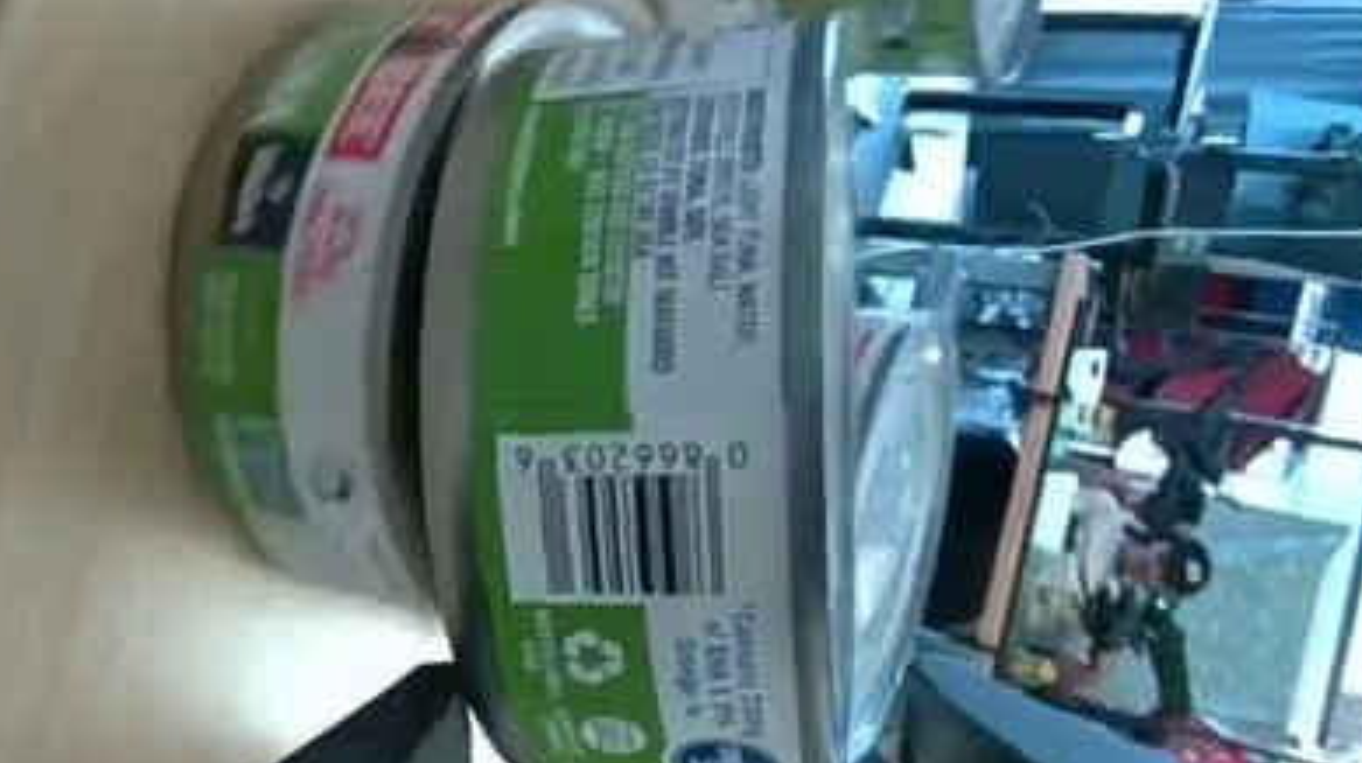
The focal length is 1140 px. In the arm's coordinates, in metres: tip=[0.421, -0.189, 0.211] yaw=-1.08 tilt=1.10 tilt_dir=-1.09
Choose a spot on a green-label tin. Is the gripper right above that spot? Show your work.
Green-label tin: pixel (663, 407)
Where the gripper would land: (682, 698)
Gap right in the image ≈ 0.003 m
Gap up in the image ≈ 0.028 m
Image right, in the arm's axes = (cos(yaw), sin(yaw)) = (cos(-1.08), sin(-1.08)) = (0.471, -0.882)
Image up, in the arm's axes = (-sin(yaw), cos(yaw)) = (0.882, 0.471)
Move = gap right × image right + gap up × image up = 0.003 × (0.471, -0.882) + 0.028 × (0.882, 0.471) = (0.026, 0.011) m
Target = tip + move = (0.421, -0.189) + (0.026, 0.011) = (0.447, -0.178) m
Length of the move = √(0.026² + 0.011²) = 0.028 m
Lined up (within 0.02 m)? 0.028 ≥ 0.02, so no
